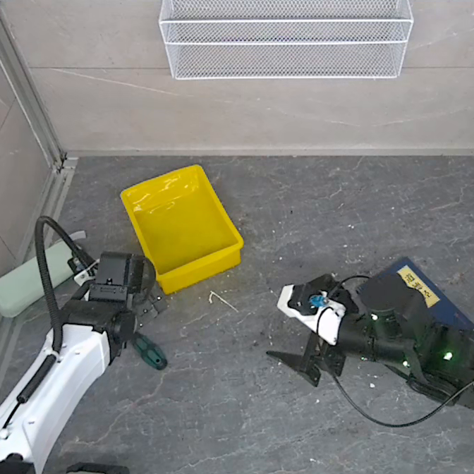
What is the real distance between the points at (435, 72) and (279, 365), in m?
0.679
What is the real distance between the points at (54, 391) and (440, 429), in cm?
61.7
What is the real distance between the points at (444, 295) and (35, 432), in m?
0.752
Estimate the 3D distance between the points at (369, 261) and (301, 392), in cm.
30.3
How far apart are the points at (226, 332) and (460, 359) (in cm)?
47.9
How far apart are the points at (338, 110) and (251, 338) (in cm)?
55.3
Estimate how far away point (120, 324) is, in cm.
61.1
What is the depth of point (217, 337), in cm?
94.2
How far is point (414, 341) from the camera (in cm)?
58.2
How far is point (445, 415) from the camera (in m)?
0.851
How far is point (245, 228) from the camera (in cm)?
109.8
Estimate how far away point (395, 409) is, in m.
0.857
